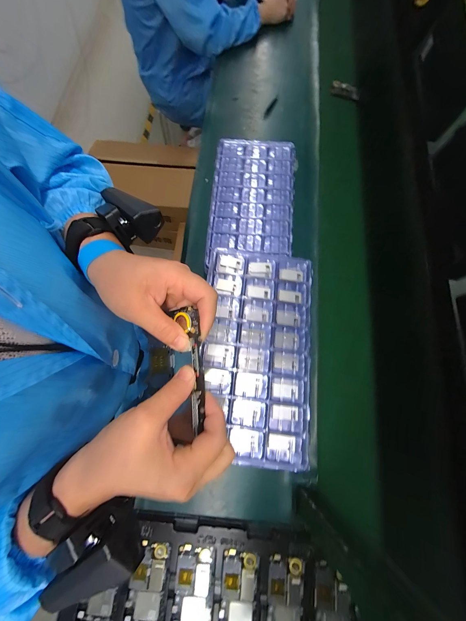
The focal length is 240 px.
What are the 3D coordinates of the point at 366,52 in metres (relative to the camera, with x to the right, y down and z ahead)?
(0.580, -1.122, 1.147)

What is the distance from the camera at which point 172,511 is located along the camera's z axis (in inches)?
17.56

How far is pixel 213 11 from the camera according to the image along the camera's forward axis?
0.802 metres

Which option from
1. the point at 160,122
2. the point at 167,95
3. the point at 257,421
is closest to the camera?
the point at 257,421

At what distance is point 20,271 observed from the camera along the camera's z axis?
0.164 m

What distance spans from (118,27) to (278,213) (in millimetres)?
1631

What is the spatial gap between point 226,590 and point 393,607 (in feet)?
1.165

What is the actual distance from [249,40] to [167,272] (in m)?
1.200

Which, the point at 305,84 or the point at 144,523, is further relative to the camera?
the point at 305,84

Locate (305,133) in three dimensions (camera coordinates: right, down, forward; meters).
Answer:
(0.220, -0.539, 0.783)

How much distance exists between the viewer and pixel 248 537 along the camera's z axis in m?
0.425

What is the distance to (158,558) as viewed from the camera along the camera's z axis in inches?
16.35

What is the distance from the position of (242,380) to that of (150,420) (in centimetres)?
27.7

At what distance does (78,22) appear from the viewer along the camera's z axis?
1351mm

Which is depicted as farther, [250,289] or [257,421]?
[250,289]

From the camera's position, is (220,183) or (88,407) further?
(220,183)

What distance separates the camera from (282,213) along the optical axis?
2.105 ft

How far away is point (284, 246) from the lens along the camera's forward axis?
607 millimetres

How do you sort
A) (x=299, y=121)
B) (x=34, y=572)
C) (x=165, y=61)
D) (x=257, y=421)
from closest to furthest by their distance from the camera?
(x=34, y=572) < (x=257, y=421) < (x=299, y=121) < (x=165, y=61)

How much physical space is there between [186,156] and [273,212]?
0.779m

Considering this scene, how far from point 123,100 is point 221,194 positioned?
167.6 centimetres

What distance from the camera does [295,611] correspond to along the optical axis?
1.295ft

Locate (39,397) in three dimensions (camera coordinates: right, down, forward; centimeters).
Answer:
(-14.4, 6.6, 16.8)
